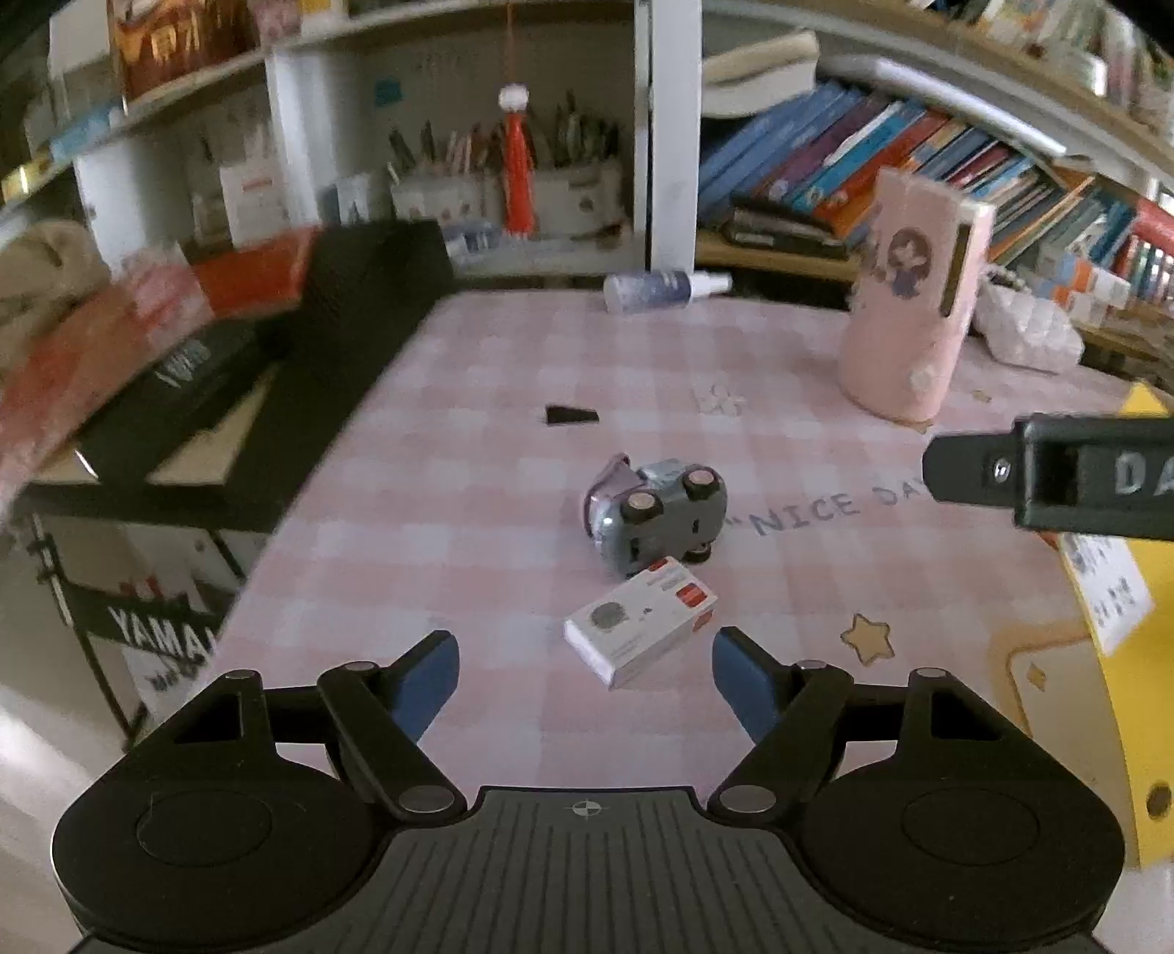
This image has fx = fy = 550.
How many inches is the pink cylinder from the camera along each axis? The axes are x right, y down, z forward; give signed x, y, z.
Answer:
(7.8, -5.9, 10.2)
